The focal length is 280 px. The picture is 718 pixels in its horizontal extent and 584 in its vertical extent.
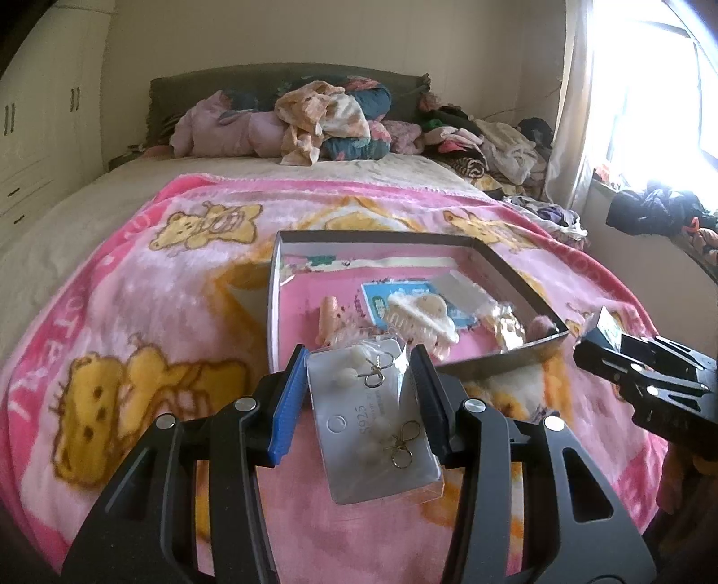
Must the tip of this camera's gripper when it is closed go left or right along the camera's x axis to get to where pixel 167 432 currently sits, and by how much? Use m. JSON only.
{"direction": "left", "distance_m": 0.055}

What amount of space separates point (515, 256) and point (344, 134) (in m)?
0.900

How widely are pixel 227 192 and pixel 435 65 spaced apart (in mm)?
2117

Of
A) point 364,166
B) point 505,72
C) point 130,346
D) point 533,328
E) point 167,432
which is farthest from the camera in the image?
point 505,72

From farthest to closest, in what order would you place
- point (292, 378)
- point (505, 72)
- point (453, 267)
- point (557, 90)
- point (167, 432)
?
point (505, 72) > point (557, 90) > point (453, 267) > point (292, 378) > point (167, 432)

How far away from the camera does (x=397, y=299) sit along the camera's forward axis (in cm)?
25.3

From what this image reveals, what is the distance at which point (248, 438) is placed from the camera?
6.5 centimetres

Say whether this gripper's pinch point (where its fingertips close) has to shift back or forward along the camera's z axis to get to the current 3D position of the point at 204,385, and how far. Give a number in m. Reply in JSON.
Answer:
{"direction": "forward", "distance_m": 0.057}

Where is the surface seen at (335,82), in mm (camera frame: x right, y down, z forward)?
(-116, -1057, 1155)

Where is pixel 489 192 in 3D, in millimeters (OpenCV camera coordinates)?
(799, -568, 1486)

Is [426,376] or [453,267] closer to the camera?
[426,376]

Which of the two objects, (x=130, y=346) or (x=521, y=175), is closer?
(x=130, y=346)

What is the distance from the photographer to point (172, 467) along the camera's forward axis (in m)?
0.047

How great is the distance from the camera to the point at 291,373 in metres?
0.095

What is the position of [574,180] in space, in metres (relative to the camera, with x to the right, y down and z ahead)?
(1.406, -0.681, 1.290)

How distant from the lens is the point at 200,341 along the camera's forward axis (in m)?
0.222

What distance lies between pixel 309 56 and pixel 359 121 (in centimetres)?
121.5

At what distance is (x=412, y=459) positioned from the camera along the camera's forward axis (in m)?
0.083

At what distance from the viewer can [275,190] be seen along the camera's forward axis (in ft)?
1.924

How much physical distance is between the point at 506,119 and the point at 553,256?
2.120 m

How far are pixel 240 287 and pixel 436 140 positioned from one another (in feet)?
5.331

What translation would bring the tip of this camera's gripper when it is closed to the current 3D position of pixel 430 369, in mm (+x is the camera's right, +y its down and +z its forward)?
(27, -4, -32)

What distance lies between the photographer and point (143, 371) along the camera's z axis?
17.7cm

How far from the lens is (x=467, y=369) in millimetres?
203

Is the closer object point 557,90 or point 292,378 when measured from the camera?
point 292,378

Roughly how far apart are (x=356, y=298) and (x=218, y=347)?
6.04 inches

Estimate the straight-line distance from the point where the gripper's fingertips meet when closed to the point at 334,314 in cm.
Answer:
13.0
